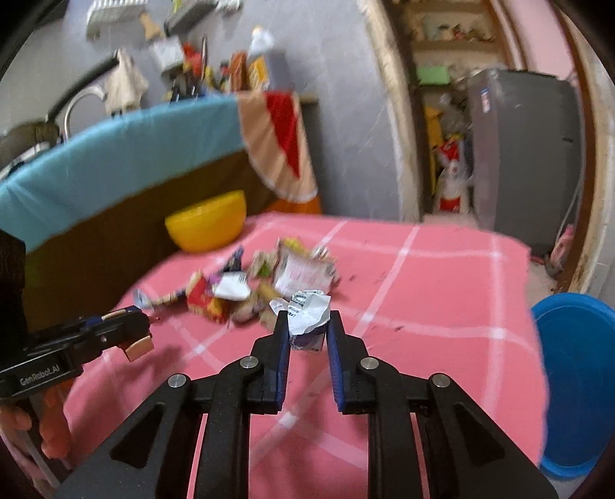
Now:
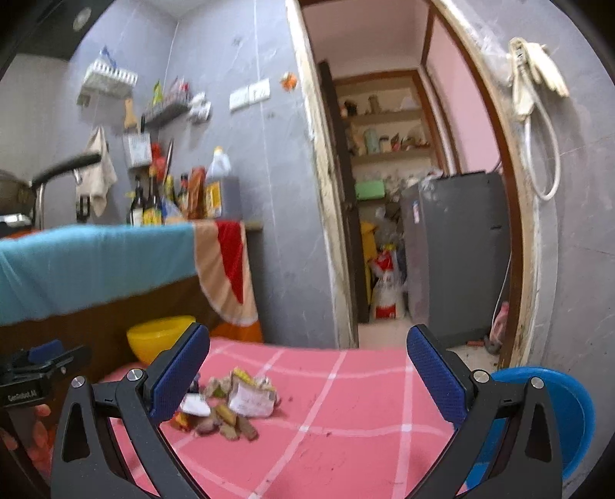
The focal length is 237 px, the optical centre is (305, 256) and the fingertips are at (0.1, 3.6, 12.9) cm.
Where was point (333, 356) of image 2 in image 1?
[405, 229]
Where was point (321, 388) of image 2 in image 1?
[391, 265]
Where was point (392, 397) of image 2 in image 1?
[477, 287]
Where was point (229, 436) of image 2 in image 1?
[271, 326]
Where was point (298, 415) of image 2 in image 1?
[361, 300]
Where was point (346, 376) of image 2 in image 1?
[420, 253]
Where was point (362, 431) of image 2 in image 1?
[442, 328]
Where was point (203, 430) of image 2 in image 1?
[239, 318]
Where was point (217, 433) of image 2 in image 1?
[257, 323]
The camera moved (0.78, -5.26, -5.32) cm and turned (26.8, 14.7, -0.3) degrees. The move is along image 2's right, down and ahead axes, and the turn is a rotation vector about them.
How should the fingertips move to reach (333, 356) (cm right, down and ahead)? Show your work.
Same point in image 1: (405, 229)
Lens distortion: too large to triangulate
Depth by eye ≈ 35.3 cm
Right of the camera ≈ 4.6 cm
Down from the camera ≈ 16.0 cm
From the fingertips = (right, down, depth) - fingertips = (4.6, 16.0, 35.3) - (0.1, 3.6, 12.9) = (4.5, 12.4, 22.4) cm
Between the fingers? no
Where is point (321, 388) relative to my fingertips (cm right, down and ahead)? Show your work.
Same point in image 1: (391, 265)
Lens distortion: too large to triangulate
Depth by eye ≈ 27.5 cm
Right of the camera ≈ 2.2 cm
Down from the camera ≈ 17.3 cm
From the fingertips = (right, down, depth) - fingertips = (2.2, 17.3, 27.5) - (0.1, 3.6, 12.9) = (2.1, 13.7, 14.6) cm
Between the fingers? no
